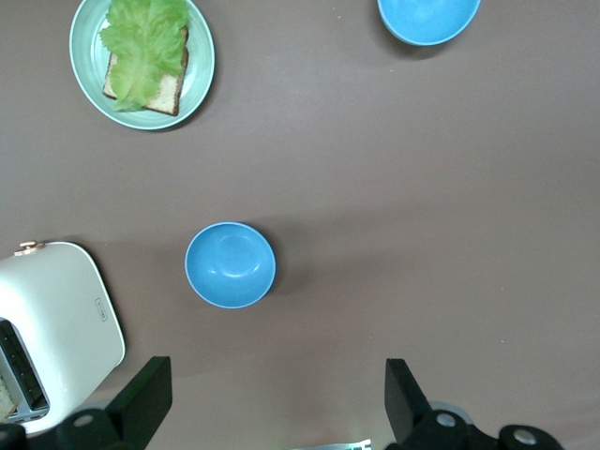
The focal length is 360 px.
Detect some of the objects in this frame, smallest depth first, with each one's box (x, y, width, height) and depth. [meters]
- white toaster: [0, 241, 125, 192], 0.481 m
- green lettuce leaf: [100, 0, 88, 111], 0.498 m
- light green plate: [69, 0, 146, 130], 0.521 m
- bread slice: [103, 28, 85, 88], 0.527 m
- blue bowl: [185, 222, 91, 86], 0.587 m

